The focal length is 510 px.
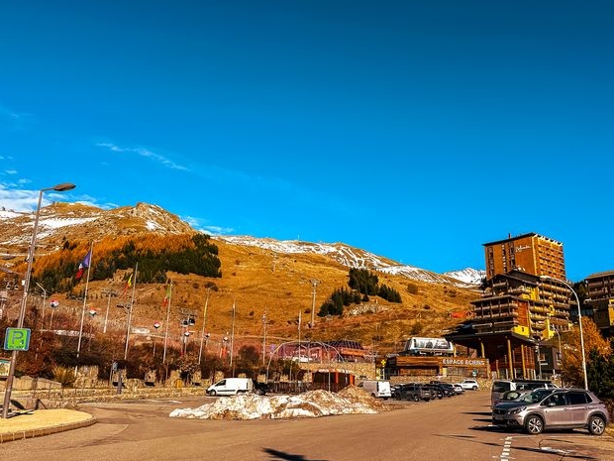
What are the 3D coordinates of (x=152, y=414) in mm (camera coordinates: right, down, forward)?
(-8480, 10136, 28073)

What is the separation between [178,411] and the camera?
93.3ft

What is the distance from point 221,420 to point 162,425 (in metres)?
5.08

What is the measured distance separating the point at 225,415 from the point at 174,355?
36.8 meters

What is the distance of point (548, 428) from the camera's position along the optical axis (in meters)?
20.0

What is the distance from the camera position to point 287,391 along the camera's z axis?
51954mm

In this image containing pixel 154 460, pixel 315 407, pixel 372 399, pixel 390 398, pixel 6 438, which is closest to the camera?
pixel 154 460

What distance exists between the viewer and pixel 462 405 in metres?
40.5

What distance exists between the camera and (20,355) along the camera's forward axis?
42.4 metres

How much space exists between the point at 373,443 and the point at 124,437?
8266 millimetres

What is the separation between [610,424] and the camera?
2492 centimetres

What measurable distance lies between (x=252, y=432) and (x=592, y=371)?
2901cm

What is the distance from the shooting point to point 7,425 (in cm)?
1749

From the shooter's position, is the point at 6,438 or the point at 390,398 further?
the point at 390,398

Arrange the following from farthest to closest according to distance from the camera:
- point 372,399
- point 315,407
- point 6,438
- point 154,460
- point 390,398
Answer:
1. point 390,398
2. point 372,399
3. point 315,407
4. point 6,438
5. point 154,460

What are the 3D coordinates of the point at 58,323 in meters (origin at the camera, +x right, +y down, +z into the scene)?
(-30.80, 11.66, 64.32)

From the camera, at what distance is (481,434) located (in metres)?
19.2

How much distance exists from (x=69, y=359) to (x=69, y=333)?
12590 mm

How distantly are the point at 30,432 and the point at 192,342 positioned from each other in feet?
194

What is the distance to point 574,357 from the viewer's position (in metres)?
50.7

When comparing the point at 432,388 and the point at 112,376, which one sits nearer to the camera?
the point at 112,376

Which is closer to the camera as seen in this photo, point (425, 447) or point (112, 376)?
point (425, 447)

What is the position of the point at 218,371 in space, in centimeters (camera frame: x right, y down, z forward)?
(-1073, 1716, 6210)
